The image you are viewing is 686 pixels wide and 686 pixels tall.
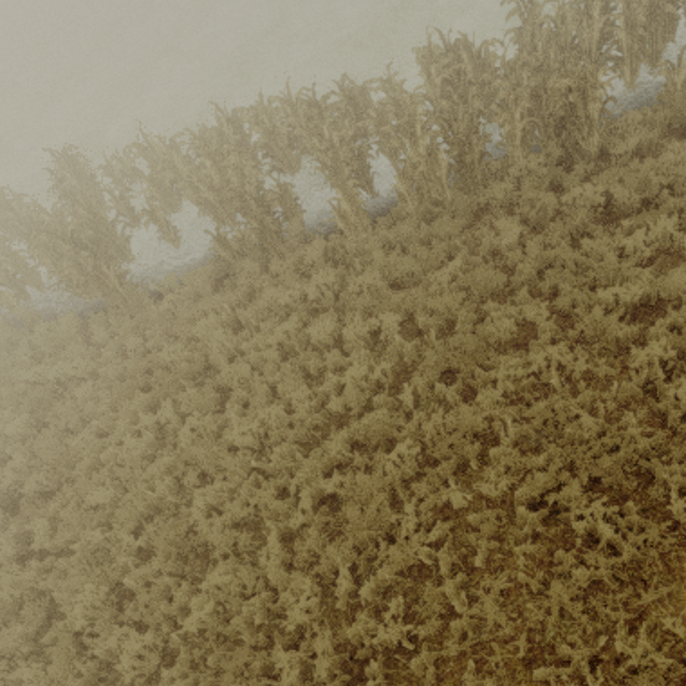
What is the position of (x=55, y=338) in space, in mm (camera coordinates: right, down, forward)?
(-6112, -58, 12786)

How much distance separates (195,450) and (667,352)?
698 centimetres

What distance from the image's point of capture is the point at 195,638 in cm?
783

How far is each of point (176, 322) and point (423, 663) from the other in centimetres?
749

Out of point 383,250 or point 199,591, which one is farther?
point 383,250

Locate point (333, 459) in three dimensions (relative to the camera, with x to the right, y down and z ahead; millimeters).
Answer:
(-122, 1755, 8571)

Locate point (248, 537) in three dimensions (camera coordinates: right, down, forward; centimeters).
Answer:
(-136, 285, 842)

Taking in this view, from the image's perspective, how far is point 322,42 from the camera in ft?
63.2

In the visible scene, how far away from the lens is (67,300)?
1459 centimetres

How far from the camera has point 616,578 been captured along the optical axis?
629cm

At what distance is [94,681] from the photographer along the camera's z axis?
26.4ft

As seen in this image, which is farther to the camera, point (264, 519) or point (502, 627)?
point (264, 519)

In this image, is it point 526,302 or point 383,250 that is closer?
point 526,302

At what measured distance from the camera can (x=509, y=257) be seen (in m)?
9.48

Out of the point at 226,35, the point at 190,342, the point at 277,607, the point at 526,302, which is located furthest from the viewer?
the point at 226,35

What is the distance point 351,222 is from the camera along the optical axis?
10.6 metres

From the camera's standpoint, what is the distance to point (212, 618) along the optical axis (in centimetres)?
776

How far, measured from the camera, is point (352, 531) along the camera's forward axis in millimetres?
7405

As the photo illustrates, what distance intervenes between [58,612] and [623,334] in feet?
30.7

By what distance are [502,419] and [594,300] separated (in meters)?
2.26

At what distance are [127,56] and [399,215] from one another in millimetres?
20052

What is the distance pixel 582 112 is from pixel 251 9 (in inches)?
717

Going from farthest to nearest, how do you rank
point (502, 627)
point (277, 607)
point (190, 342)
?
1. point (190, 342)
2. point (277, 607)
3. point (502, 627)
